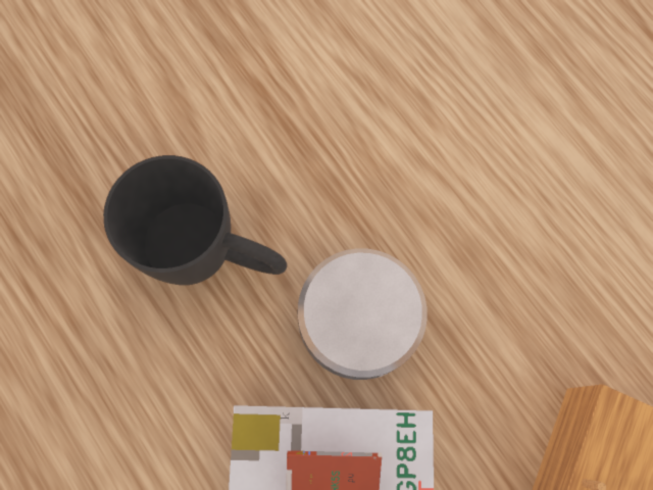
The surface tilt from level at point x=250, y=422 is 0 degrees.
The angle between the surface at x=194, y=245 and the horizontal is 0 degrees.
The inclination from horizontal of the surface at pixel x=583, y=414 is 90 degrees.
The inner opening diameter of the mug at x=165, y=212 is 2.8in.
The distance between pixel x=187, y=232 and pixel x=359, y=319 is 5.6in.
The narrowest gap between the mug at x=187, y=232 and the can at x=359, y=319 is 0.6in.
